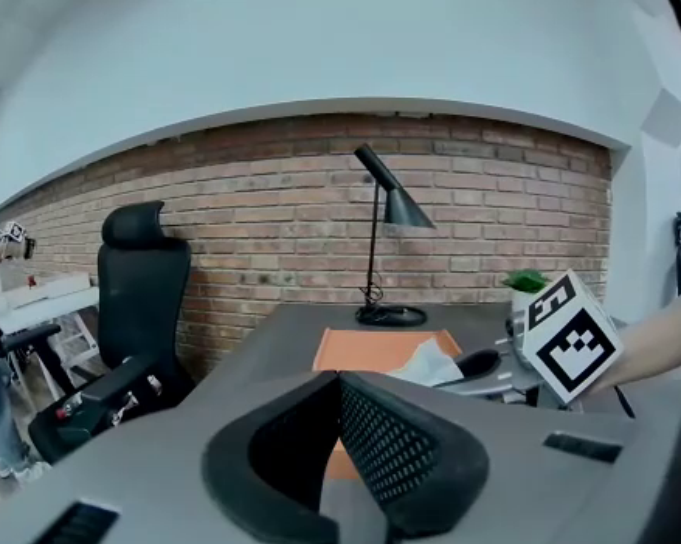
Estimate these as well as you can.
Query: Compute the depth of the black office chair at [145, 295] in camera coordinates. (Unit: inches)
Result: I'd estimate 28.8 in.
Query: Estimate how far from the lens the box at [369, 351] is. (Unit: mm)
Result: About 409 mm from the camera.
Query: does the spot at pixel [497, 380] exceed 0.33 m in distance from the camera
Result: no
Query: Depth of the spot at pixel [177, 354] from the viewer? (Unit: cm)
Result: Around 99.9 cm.
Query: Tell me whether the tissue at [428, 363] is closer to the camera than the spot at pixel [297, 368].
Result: yes
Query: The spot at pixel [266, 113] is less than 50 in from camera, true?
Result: yes
